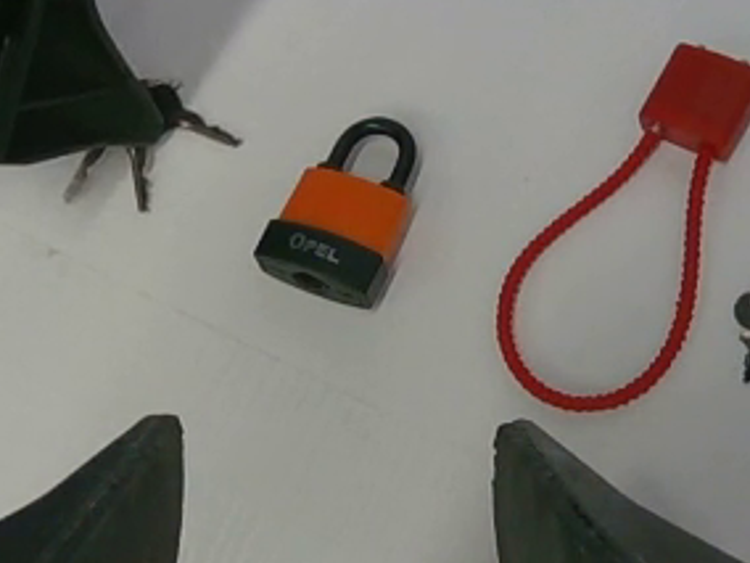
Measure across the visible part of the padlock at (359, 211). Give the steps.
Real size: about 4.2 cm
Opposite edges: (301, 182), (405, 234)
Size in the image = sqrt((405 - 301)^2 + (234 - 182)^2) = 116 px
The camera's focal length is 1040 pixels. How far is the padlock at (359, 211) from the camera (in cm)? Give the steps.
Distance = focal length * real size / size in the image = 1040 * 4.2 / 116 = 37.7 cm
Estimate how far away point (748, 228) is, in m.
0.357
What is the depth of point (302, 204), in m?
0.372
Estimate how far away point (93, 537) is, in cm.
9.9
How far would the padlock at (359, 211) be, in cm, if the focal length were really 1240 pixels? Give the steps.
Distance = focal length * real size / size in the image = 1240 * 4.2 / 116 = 44.9 cm
